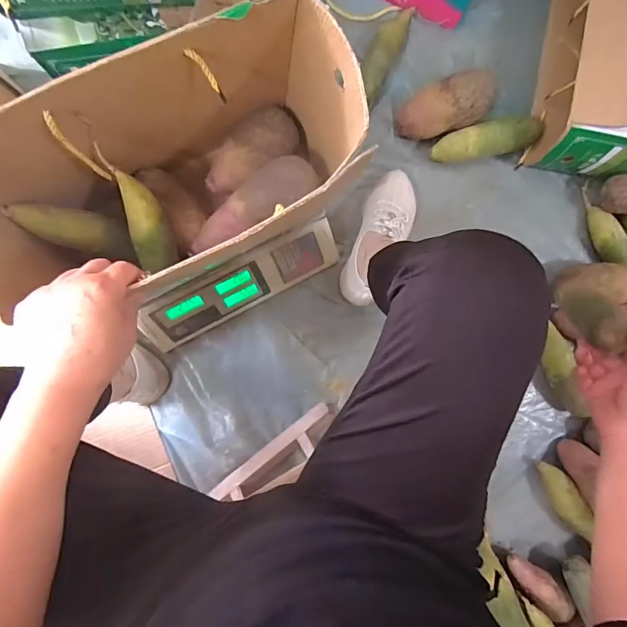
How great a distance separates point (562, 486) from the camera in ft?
2.406

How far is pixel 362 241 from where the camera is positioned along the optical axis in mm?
651

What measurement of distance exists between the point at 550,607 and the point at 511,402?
0.620 meters

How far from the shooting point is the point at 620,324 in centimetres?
40.5

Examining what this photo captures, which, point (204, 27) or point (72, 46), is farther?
point (72, 46)

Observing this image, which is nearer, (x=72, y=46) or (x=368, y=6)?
(x=72, y=46)

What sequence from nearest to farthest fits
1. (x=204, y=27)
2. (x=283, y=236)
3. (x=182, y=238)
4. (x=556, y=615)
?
(x=204, y=27) < (x=182, y=238) < (x=283, y=236) < (x=556, y=615)

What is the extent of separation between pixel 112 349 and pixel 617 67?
0.798m

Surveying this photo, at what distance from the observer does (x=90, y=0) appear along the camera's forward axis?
20.67 inches

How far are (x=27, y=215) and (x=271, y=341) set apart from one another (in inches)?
15.25

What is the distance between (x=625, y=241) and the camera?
721 millimetres

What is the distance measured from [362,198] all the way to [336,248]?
11.3cm

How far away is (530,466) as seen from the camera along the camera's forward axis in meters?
0.757

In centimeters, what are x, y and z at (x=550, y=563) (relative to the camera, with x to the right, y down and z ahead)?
(45.8, 48.2, 75.5)

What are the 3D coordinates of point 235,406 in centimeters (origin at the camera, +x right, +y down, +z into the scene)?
(-13.5, 16.1, 71.4)

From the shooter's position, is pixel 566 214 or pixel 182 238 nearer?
pixel 182 238

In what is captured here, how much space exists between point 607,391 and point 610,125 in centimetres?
46.1

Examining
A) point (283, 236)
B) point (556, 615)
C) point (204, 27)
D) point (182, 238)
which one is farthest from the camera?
point (556, 615)

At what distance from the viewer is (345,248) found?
2.348 ft

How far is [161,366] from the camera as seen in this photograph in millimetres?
702

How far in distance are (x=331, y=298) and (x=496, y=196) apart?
38.0 centimetres

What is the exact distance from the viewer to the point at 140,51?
0.343m

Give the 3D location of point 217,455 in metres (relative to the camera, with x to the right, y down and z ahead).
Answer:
(-0.163, 0.242, 0.704)
